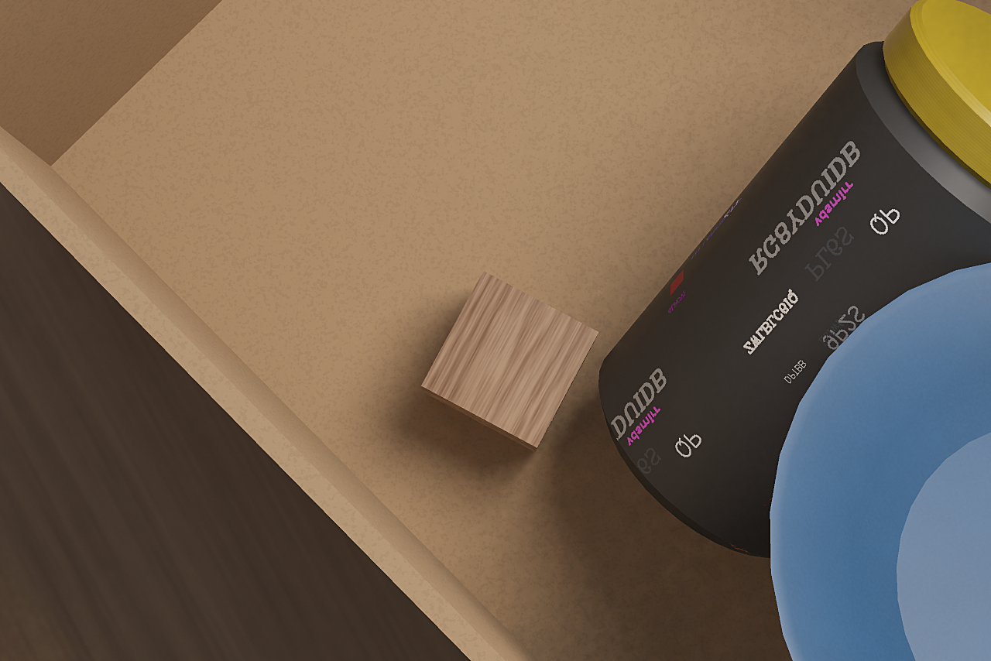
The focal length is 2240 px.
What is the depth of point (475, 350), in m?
0.64
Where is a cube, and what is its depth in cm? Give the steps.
Pixel: (509, 361)
Edges: (477, 420), (540, 301)
Span in the image = √((540 - 477)² + (420 - 301)²) = 135 px
True span ≈ 3.8 cm
Distance = focal length · true span / span in the image = 2240 · 3.8 / 135 = 63.1 cm
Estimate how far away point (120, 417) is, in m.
0.68
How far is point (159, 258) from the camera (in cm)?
67.7
